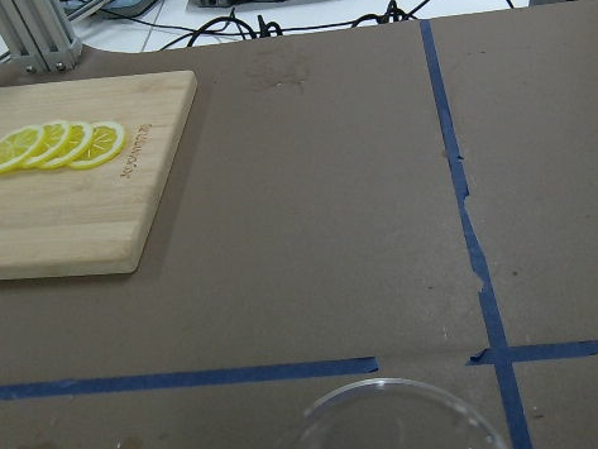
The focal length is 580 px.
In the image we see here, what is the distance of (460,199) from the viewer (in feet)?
1.38

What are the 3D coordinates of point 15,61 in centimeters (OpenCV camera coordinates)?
(-29.7, -17.2, 62.7)

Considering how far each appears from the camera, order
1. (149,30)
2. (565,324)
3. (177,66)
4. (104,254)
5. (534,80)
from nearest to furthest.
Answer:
(565,324)
(104,254)
(534,80)
(177,66)
(149,30)

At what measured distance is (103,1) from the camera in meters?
0.91

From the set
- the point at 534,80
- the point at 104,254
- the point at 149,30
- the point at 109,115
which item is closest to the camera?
the point at 104,254

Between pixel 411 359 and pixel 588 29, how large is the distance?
1.307ft

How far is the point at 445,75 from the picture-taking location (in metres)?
0.53

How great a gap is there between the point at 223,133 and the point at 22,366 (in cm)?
24.3

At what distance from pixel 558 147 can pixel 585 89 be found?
0.08 meters

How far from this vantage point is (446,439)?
29.5cm

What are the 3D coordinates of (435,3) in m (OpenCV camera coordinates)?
(0.198, -0.322, 0.830)

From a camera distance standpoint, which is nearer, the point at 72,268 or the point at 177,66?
the point at 72,268

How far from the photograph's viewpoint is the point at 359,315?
368 millimetres

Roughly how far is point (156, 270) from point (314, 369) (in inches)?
5.65

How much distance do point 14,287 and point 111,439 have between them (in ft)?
0.51

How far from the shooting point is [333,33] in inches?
24.09

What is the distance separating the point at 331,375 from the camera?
344 millimetres

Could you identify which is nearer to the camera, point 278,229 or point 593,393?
point 593,393

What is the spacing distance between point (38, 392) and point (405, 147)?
1.024 feet

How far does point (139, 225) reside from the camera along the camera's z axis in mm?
435

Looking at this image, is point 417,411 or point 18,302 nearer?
point 417,411

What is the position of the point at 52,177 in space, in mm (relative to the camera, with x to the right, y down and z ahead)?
(-200, -38, 488)

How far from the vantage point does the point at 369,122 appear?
0.50 metres
